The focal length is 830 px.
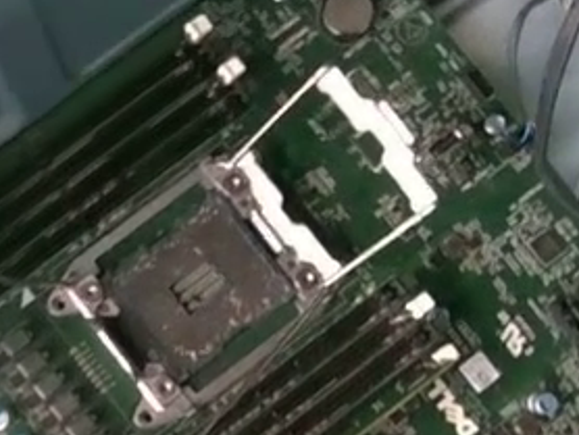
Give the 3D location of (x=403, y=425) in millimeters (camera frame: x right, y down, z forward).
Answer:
(45, 82, 324)

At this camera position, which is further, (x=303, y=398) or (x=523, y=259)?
(x=523, y=259)

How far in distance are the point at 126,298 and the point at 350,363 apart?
0.299 feet

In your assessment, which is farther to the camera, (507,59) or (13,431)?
(507,59)

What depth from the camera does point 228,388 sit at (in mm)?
316

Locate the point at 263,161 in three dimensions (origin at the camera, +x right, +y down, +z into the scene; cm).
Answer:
(-1.1, -2.2, 33.5)

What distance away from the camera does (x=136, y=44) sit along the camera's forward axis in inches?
13.17

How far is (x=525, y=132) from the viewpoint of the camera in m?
0.330

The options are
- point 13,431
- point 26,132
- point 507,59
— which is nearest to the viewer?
point 13,431

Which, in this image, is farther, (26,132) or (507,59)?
(507,59)

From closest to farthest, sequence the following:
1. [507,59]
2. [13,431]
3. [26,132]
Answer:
1. [13,431]
2. [26,132]
3. [507,59]

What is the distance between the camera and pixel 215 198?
1.071 ft

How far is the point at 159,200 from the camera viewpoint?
325 mm

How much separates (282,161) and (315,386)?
90 mm

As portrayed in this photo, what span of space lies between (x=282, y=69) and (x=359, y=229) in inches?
2.80

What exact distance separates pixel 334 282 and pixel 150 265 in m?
0.072

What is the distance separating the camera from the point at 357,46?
13.68 inches

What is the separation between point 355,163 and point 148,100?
8.5 cm

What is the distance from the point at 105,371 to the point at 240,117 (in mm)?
114

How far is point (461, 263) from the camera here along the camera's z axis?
338mm

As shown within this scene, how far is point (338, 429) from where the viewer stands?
31.8cm

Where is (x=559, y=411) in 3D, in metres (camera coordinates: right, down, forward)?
(0.107, 0.078, 0.333)

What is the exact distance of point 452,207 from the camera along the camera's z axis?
342 millimetres
